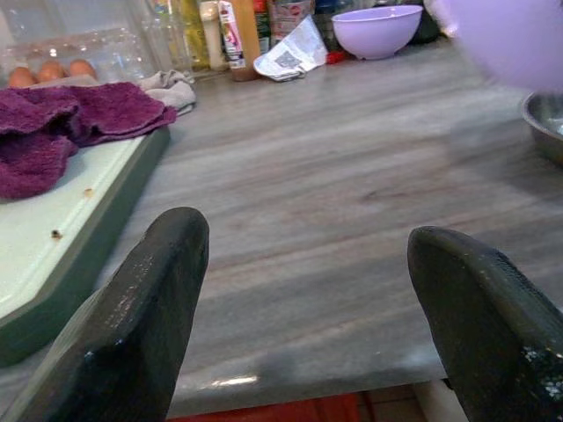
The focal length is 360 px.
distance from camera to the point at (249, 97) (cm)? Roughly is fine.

Approximately 49 centimeters.

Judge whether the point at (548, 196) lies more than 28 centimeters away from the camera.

no

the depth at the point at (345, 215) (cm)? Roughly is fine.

Around 23 centimeters.

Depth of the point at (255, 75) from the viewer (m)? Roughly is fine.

I'd estimate 0.56 meters.

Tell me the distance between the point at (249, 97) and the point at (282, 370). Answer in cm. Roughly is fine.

They're about 41 centimeters apart.

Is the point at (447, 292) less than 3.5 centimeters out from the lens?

no

